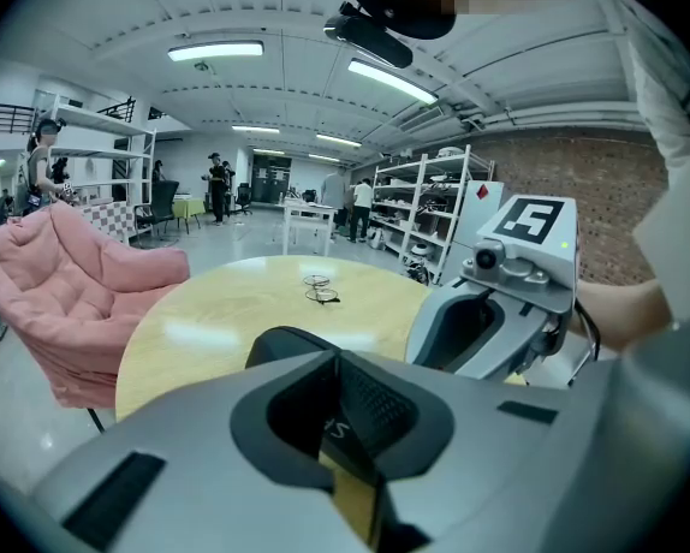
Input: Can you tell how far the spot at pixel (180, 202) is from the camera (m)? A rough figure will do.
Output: 2.3 m
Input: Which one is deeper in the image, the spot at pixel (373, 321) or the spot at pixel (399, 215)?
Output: the spot at pixel (399, 215)
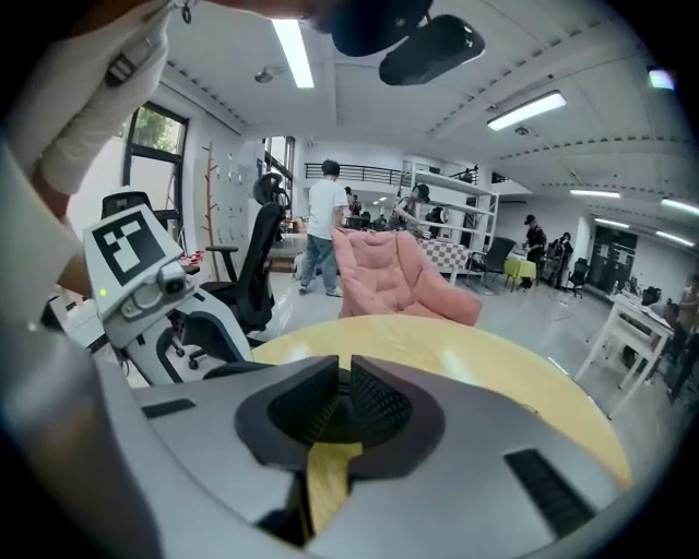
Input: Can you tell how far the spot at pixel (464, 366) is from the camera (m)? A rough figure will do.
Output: 0.2 m
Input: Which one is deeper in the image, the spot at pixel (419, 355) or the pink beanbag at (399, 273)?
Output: the pink beanbag at (399, 273)
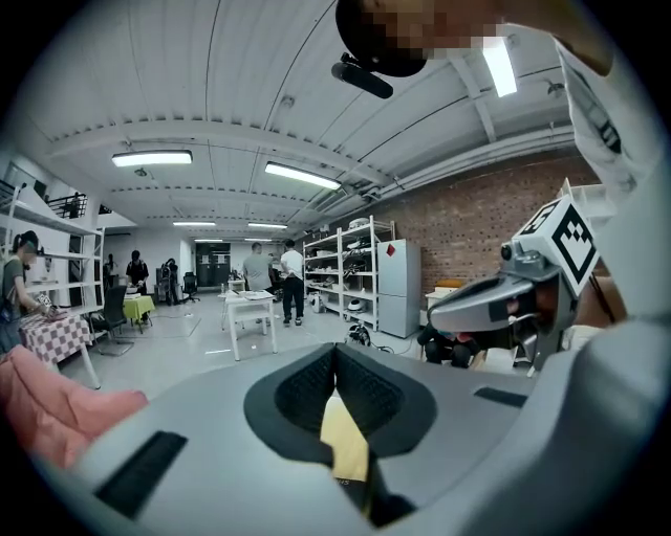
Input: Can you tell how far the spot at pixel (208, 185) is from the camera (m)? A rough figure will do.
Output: 2.6 m
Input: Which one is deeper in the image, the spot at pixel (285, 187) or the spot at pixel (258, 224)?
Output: the spot at pixel (258, 224)
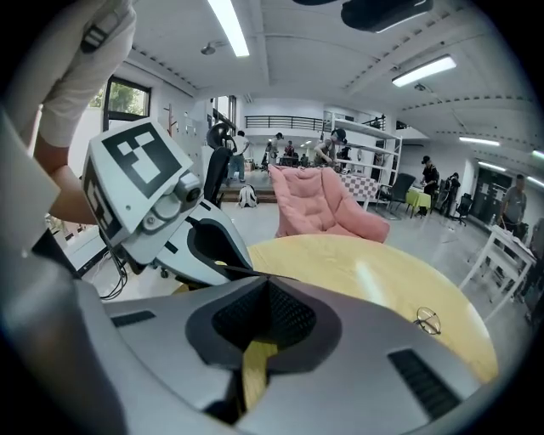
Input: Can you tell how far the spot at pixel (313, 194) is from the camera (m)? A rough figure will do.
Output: 1.0 m
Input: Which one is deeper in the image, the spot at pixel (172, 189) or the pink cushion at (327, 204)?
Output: the pink cushion at (327, 204)
